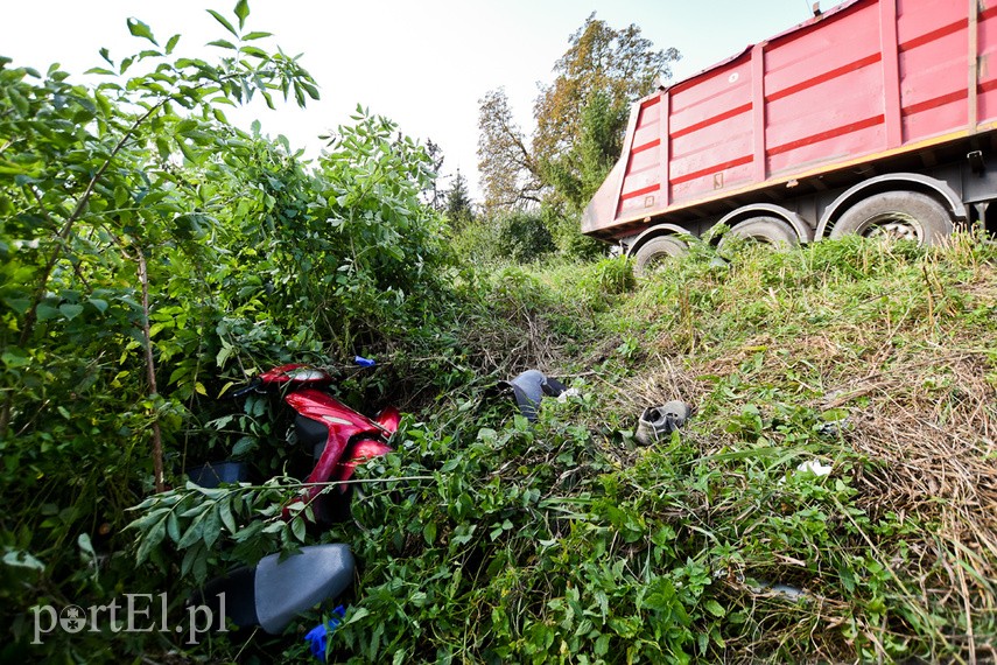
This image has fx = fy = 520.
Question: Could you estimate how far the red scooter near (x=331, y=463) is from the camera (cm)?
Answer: 226.8 centimetres

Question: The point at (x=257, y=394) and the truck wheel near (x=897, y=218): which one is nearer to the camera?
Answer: the point at (x=257, y=394)

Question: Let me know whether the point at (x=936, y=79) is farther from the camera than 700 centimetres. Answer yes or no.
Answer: no

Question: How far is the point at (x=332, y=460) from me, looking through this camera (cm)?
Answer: 227.4 centimetres

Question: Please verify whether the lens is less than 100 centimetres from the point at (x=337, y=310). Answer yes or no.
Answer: no

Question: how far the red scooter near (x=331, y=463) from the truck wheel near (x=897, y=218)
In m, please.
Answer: 4.856 metres

